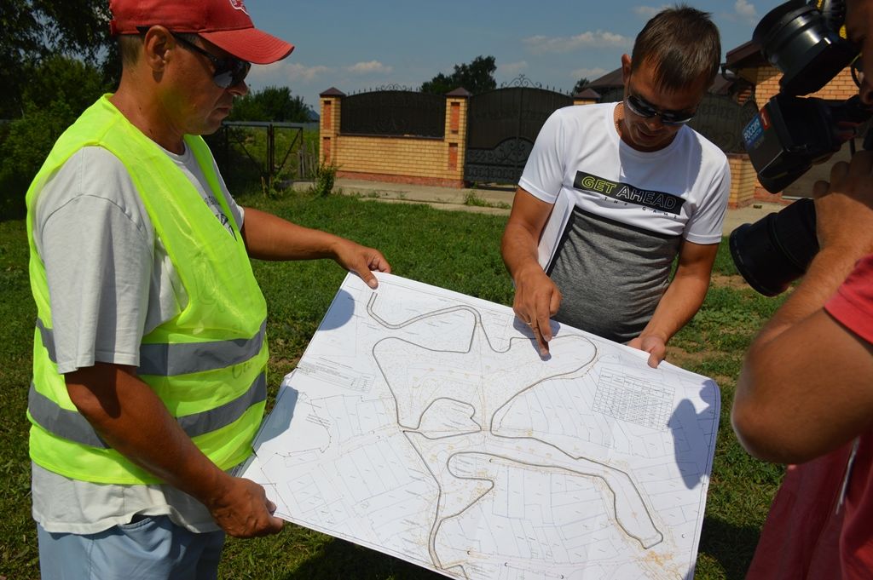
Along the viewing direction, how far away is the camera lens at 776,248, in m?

1.52 meters

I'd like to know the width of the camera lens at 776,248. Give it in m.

0.12 meters

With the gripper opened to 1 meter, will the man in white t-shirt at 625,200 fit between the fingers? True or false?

true

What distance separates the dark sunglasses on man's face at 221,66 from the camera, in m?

1.49 meters

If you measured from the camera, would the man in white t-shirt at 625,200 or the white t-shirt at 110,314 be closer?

the white t-shirt

